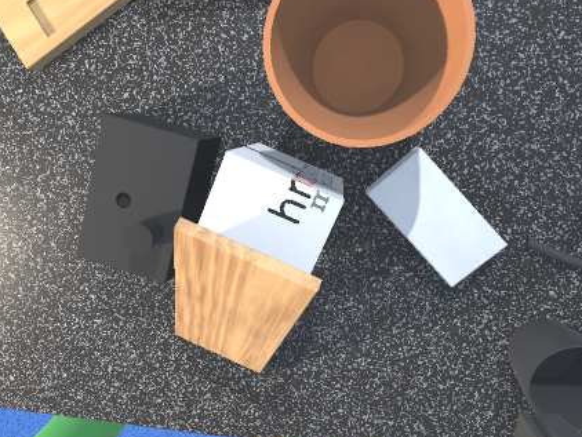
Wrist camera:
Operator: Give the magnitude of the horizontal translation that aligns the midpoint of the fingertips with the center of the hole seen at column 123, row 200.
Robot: 10cm
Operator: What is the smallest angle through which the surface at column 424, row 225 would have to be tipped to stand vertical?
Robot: 90 deg
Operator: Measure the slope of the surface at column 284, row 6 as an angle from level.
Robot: 82 deg
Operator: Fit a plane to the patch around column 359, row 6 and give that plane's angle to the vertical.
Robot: 7 deg
